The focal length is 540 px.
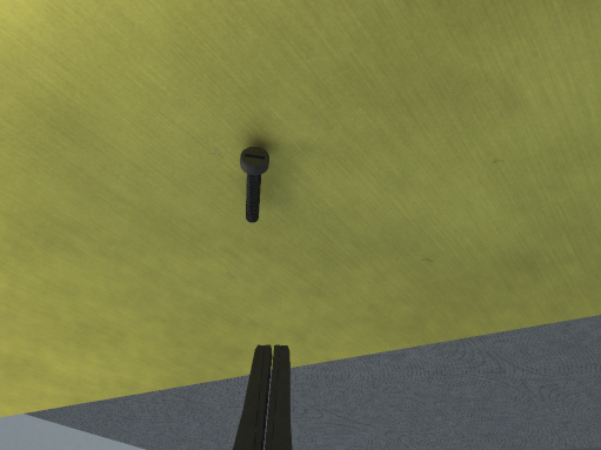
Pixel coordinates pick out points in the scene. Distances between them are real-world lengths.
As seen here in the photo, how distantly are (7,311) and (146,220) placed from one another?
12.0 cm

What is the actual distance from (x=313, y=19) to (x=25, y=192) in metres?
0.112

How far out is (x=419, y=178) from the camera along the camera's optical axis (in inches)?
5.80

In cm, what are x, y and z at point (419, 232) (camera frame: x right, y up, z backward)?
(3.8, -0.2, -16.9)

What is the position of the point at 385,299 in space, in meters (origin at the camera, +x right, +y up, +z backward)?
(0.033, -0.029, -0.208)

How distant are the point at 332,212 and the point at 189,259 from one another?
6.2cm

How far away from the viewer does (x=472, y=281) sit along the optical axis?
0.191 metres

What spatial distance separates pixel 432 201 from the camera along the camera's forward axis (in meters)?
0.155

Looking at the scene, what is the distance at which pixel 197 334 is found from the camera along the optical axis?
0.837ft

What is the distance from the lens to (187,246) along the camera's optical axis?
0.622 feet

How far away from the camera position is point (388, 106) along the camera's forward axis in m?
0.127

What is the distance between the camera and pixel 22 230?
0.192 m

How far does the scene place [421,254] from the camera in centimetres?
17.9

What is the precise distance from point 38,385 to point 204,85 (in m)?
0.297
